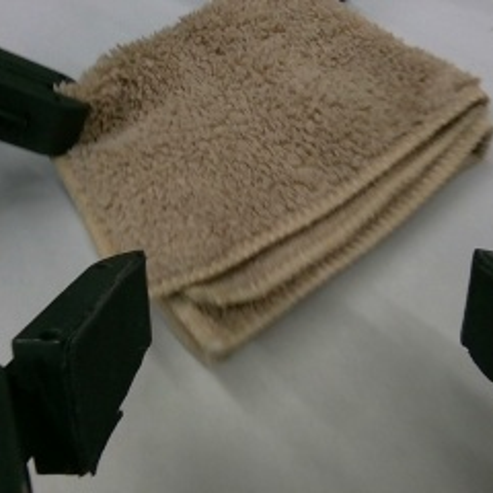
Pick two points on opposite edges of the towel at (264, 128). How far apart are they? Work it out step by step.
True size ~ 13.1 cm
Opposite edges: (103, 253), (389, 34)
Size in the image = sqrt((389 - 103)**2 + (253 - 34)**2) = 360 px
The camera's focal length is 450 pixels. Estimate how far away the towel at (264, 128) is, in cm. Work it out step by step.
Depth = focal length * true size / size in the image = 450 * 13.1 / 360 = 16.4 cm
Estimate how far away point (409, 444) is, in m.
0.113
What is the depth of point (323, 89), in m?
0.161
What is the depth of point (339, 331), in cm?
13.1
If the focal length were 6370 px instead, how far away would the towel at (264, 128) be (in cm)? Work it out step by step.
Depth = focal length * true size / size in the image = 6370 * 13.1 / 360 = 231.8 cm
